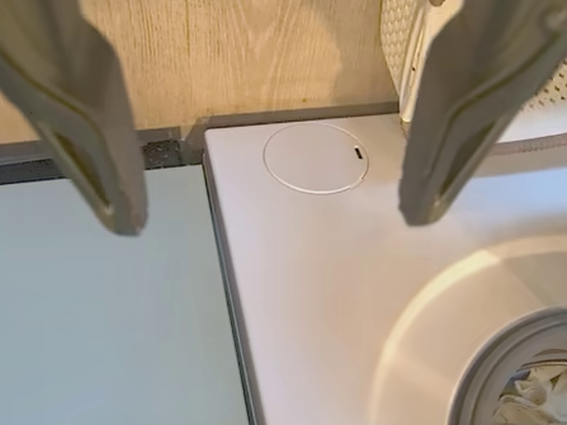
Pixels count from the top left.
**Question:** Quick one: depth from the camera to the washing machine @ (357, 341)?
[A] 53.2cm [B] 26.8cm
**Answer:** A

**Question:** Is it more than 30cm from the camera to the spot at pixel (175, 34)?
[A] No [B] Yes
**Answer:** B

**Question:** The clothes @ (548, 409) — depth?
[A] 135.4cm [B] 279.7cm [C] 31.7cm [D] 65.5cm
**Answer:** D

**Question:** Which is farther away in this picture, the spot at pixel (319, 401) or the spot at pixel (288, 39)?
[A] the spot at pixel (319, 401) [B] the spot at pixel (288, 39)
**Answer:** B

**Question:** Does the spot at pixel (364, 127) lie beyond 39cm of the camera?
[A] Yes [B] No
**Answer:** A

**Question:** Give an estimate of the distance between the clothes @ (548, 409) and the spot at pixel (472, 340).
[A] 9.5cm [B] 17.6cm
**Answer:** B

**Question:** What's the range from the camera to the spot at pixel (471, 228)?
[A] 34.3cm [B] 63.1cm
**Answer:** B

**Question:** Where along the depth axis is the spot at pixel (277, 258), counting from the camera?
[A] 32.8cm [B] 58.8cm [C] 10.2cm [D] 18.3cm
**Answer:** B

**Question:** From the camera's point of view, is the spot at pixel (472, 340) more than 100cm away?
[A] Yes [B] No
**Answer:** B

